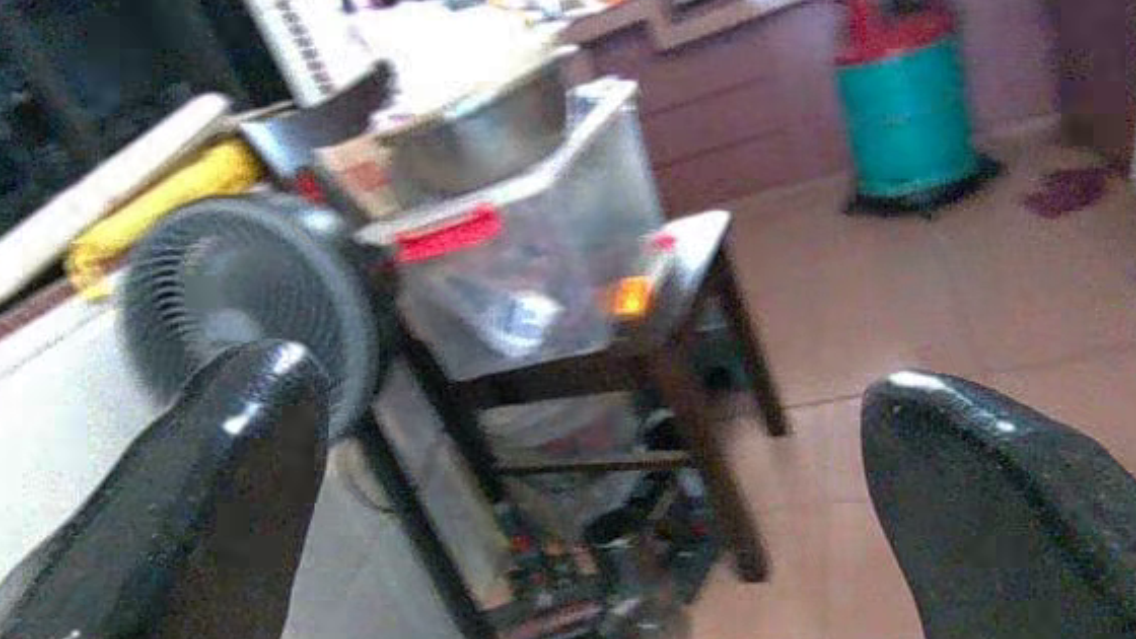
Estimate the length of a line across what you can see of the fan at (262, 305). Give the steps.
Real size ≈ 25.0 cm
Edges: (127, 272), (385, 336)
Size in pixels = sqrt((385 - 127)^2 + (336 - 272)^2) = 266 px
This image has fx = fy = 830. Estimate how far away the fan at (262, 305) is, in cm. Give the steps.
Depth = focal length * real size / size in pixels = 830 * 25.0 / 266 = 78.0 cm
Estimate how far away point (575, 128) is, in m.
1.05
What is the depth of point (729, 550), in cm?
115.9
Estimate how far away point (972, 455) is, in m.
0.08
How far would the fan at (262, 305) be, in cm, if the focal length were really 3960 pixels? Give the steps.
Depth = focal length * real size / size in pixels = 3960 * 25.0 / 266 = 372.2 cm
